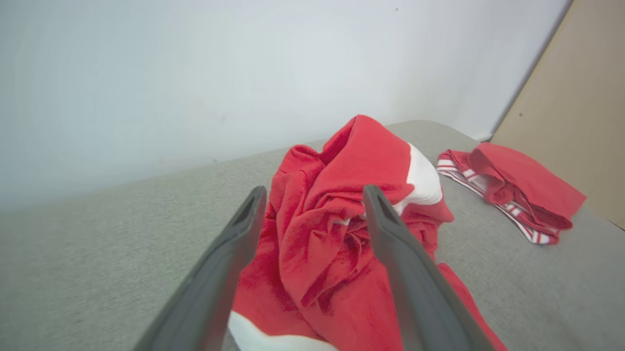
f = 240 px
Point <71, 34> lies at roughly 27.1 centimetres from the camera.
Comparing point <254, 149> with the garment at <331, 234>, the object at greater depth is point <254, 149>.
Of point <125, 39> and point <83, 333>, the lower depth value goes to point <83, 333>.
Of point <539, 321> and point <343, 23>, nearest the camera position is point <539, 321>.
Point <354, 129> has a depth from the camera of 18.9 centimetres.
